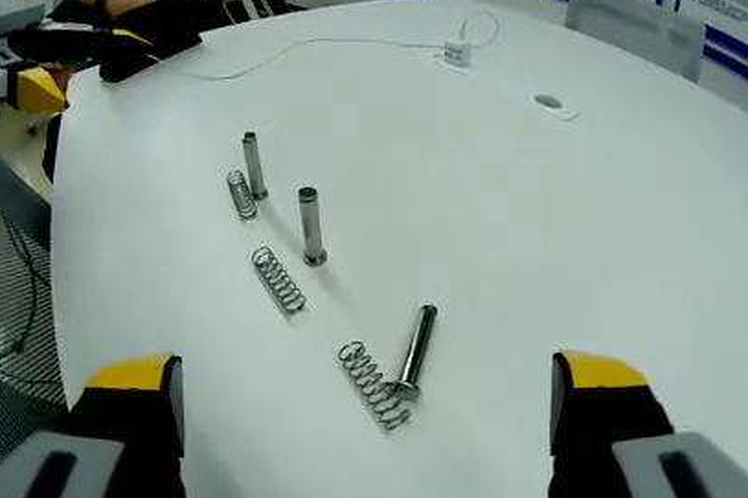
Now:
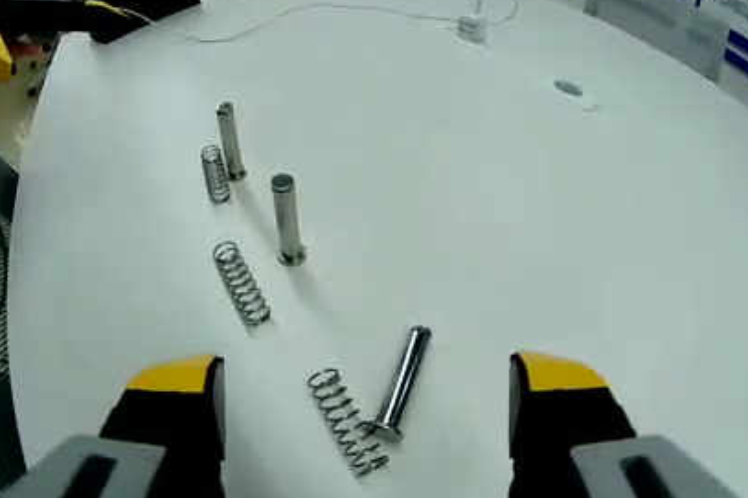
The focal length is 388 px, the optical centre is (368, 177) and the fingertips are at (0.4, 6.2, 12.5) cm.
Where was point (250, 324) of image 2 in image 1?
[288, 313]
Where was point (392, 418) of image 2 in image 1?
[410, 376]
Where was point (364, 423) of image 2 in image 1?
[388, 384]
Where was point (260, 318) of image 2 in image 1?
[296, 308]
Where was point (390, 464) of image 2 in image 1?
[412, 417]
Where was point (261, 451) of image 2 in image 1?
[301, 415]
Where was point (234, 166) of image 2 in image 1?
[257, 187]
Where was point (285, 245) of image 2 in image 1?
[310, 248]
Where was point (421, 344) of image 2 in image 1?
[429, 319]
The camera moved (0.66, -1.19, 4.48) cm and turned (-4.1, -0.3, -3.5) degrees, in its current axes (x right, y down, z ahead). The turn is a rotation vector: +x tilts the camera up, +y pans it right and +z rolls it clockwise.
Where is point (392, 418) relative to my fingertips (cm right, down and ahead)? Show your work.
Match in image 1: (410, 376)
Lens distortion: too large to triangulate
Depth ≈ 14.3 cm
Right of the camera ≈ 1.0 cm
Down from the camera ≈ 10.3 cm
From the fingertips = (right, down, depth) - fingertips = (1.0, 10.3, 14.3) - (0.4, 6.2, 12.5) = (0.6, 4.1, 1.8) cm
If I closed now, would that point be between the fingertips? no
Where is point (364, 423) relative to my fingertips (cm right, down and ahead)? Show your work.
Match in image 1: (388, 384)
Lens distortion: too large to triangulate
Depth ≈ 14.1 cm
Right of the camera ≈ -0.2 cm
Down from the camera ≈ 10.5 cm
From the fingertips = (right, down, depth) - fingertips = (-0.2, 10.5, 14.1) - (0.4, 6.2, 12.5) = (-0.6, 4.3, 1.6) cm
If I closed now, would that point be between the fingertips? no
